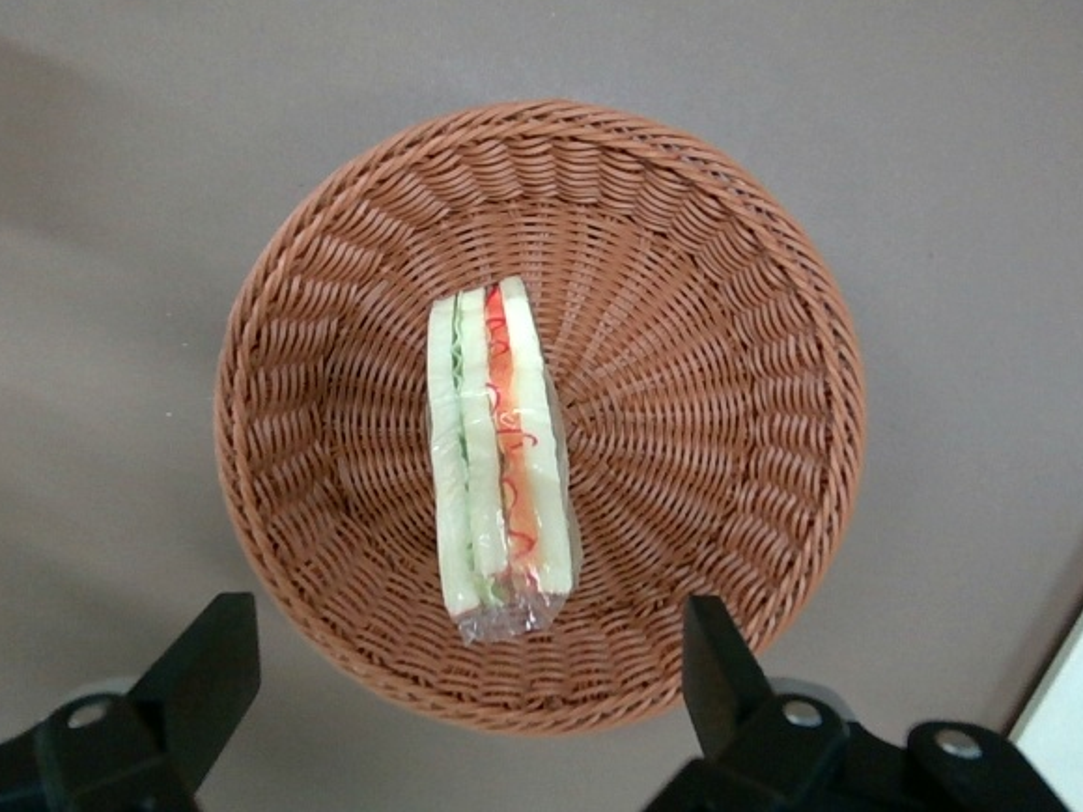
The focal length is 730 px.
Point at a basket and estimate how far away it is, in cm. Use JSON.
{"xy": [697, 331], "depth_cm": 35.8}
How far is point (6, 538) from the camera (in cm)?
39.3
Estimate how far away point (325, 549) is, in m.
0.360
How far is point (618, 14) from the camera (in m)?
0.350
